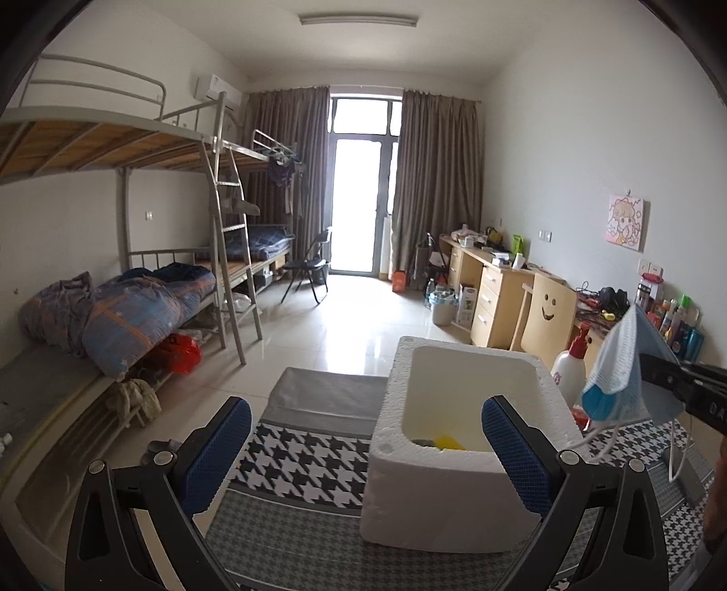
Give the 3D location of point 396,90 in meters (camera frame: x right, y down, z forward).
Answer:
(0.425, -3.086, 2.879)

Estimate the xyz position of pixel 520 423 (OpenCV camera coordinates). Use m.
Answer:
(0.054, 0.037, 0.082)

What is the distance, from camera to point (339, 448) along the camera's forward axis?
0.352 metres

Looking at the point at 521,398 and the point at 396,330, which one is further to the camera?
the point at 396,330

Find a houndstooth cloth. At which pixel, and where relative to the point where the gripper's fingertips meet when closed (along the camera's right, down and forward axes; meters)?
(309, 459), offset (-0.073, 0.153, 0.197)

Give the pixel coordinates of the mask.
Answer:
[622,378]

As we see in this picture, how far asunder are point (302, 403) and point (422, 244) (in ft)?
10.231

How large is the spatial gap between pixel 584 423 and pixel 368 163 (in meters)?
3.833

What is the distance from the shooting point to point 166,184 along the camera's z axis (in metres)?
2.008

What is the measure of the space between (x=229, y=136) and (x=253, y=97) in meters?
0.741

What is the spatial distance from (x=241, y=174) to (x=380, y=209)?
2021mm

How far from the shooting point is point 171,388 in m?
1.397

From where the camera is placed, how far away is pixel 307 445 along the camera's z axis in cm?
35.1

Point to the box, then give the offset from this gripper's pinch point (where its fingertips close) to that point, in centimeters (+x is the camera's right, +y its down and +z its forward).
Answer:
[455, 491], offset (6.2, 8.7, 3.0)

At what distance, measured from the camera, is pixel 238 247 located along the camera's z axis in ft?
8.826

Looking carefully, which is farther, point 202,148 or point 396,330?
point 396,330

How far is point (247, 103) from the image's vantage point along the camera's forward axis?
114.06 inches

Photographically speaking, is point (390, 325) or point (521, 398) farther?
point (390, 325)

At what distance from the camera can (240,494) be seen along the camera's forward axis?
0.846ft

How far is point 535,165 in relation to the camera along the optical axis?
1961 millimetres
